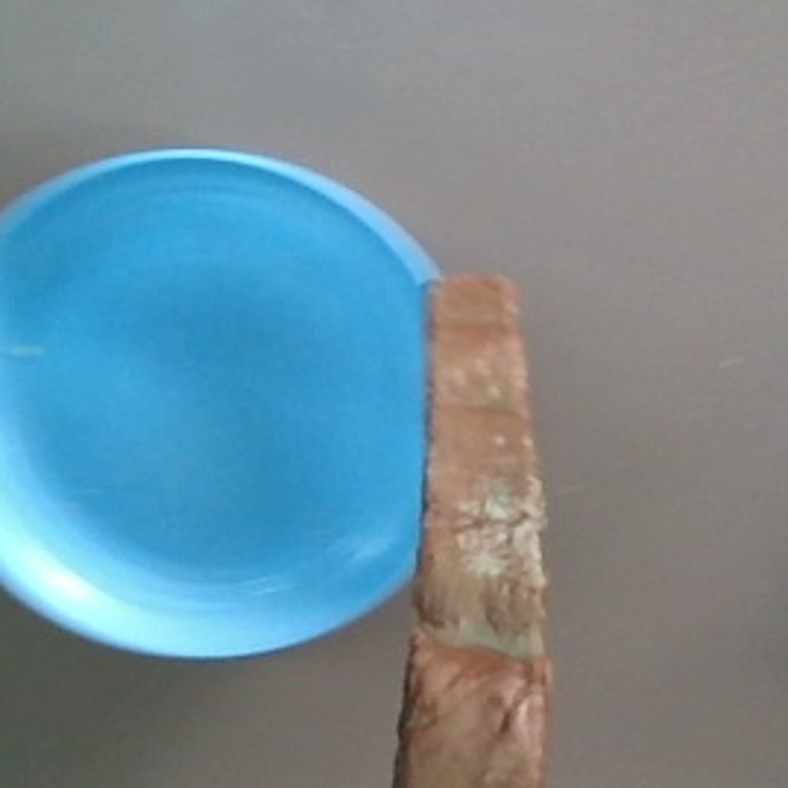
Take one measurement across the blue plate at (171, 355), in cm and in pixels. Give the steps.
Actual size ≈ 19.5 cm
Edge pixels: (155, 651), (185, 151)
Size in the image = √((185 - 155)² + (651 - 151)²) = 501 px
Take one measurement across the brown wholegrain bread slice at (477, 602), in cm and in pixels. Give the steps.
Actual size ≈ 1.6 cm
Edge pixels: (417, 600), (543, 606)
Size in the image = √((543 - 417)² + (606 - 600)²) = 126 px
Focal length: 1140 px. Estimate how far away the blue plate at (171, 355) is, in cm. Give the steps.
Depth = focal length · actual size / size in the image = 1140 · 19.5 / 501 = 44.4 cm
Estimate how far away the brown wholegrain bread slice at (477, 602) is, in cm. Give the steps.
Depth = focal length · actual size / size in the image = 1140 · 1.6 / 126 = 14.5 cm
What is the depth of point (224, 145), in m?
0.420
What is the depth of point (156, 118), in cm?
41.1
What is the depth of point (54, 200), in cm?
39.1
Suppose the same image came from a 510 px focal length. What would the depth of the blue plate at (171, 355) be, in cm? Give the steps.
Depth = focal length · actual size / size in the image = 510 · 19.5 / 501 = 19.9 cm
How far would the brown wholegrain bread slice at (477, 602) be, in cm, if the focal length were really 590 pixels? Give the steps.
Depth = focal length · actual size / size in the image = 590 · 1.6 / 126 = 7.5 cm
